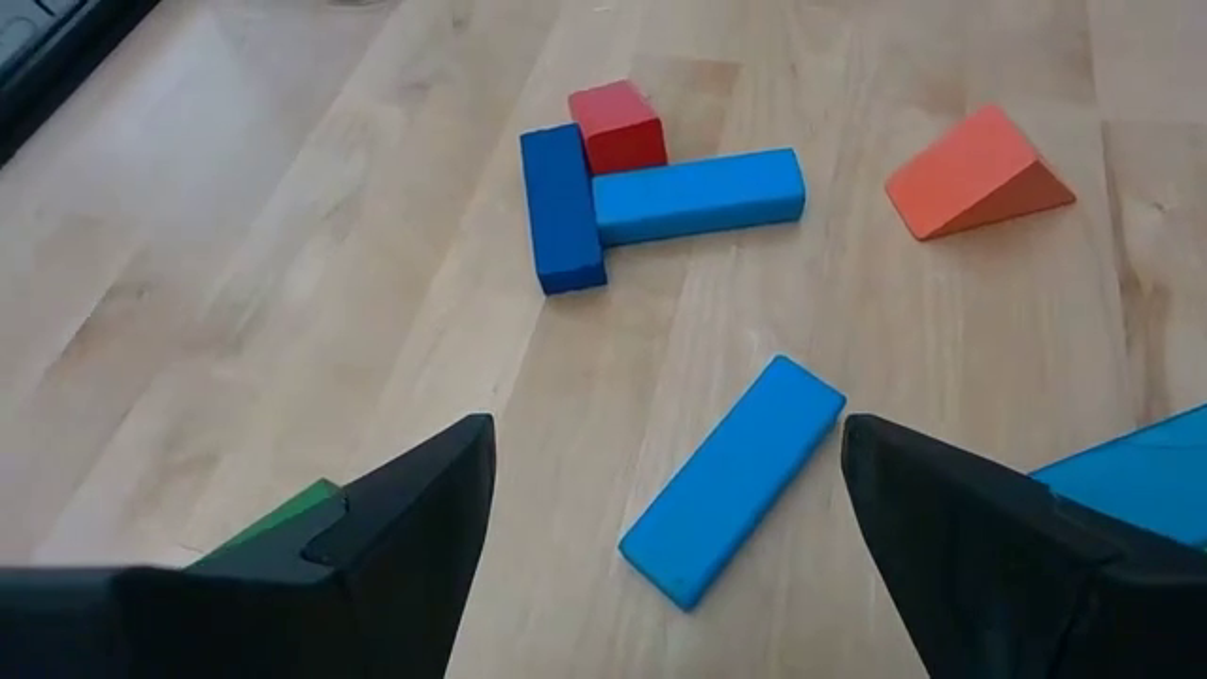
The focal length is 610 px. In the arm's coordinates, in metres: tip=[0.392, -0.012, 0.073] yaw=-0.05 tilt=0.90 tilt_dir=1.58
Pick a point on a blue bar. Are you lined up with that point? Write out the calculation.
Blue bar: at (738, 483)
Going straight down, the gripper lands at: (666, 542)
Gap right in the picture ~ 0.021 m
Gap up in the picture ~ 0.015 m
Picture right, in the arm's axes = (cos(yaw), sin(yaw)) = (cos(-0.05), sin(-0.05)) = (0.999, -0.050)
Picture up, in the arm's axes = (-sin(yaw), cos(yaw)) = (0.050, 0.999)
Move = gap right * picture right + gap up * picture up = 0.021 * (0.999, -0.050) + 0.015 * (0.050, 0.999) = (0.022, 0.014) m
New position = tip + move = (0.392, -0.012) + (0.022, 0.014) = (0.414, 0.002) m
Distance to move = sqrt(0.022**2 + 0.014**2) = 0.026 m
Lined up (within 0.02 m)? 0.026 >= 0.02, so no
